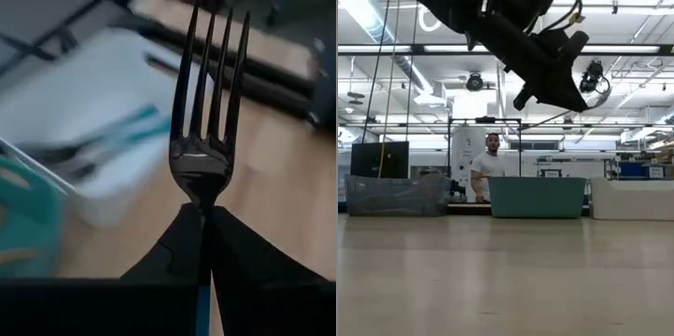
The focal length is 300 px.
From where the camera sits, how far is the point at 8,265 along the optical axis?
0.862 feet

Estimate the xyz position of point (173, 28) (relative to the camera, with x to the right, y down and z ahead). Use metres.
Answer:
(0.010, -0.223, 0.484)

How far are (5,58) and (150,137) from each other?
171.3 centimetres

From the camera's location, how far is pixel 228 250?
2.91 inches

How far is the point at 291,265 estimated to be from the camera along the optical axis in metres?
0.063

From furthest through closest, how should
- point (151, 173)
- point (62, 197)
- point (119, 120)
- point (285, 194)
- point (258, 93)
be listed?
point (258, 93) → point (119, 120) → point (285, 194) → point (151, 173) → point (62, 197)

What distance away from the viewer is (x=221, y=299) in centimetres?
8.4

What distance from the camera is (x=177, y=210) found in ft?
1.045

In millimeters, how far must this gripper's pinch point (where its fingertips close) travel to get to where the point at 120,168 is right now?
238

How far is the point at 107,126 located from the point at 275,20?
2.364 m

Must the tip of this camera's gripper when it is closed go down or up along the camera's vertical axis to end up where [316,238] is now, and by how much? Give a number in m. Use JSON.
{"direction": "down", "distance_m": 0.055}

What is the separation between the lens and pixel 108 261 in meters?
0.281

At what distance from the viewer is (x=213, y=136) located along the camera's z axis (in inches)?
4.17

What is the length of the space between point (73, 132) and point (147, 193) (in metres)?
0.116

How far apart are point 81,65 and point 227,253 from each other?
303 millimetres

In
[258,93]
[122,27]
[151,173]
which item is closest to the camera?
[151,173]

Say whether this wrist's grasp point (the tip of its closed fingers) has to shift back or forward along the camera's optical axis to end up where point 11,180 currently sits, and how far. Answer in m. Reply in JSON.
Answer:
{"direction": "forward", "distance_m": 0.149}

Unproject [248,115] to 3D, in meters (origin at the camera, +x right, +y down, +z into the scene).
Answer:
(0.111, -0.072, 0.411)

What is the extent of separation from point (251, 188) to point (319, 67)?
25.3 centimetres

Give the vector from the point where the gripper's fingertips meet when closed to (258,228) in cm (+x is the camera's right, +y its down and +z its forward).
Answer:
(8.1, 4.4, 20.5)

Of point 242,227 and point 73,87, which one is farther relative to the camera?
point 73,87

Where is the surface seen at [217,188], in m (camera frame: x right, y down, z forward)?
(0.017, 0.007, 0.102)

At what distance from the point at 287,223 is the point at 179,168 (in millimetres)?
260

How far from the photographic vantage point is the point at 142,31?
0.466m

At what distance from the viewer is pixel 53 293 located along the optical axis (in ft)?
0.113

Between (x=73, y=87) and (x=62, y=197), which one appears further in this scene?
(x=73, y=87)

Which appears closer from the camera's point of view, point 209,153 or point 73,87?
point 209,153
